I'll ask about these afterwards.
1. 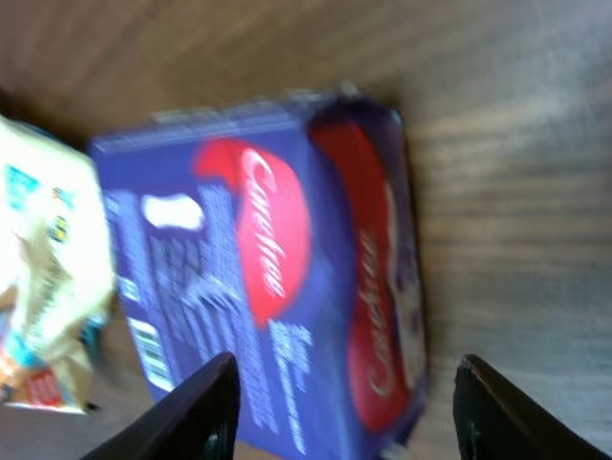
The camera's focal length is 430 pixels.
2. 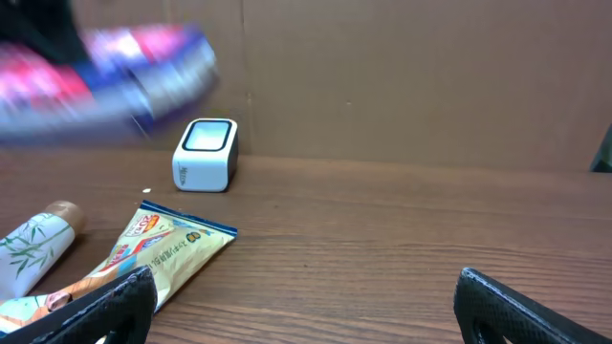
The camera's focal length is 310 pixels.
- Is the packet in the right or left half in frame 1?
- Left.
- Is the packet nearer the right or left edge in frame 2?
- Left.
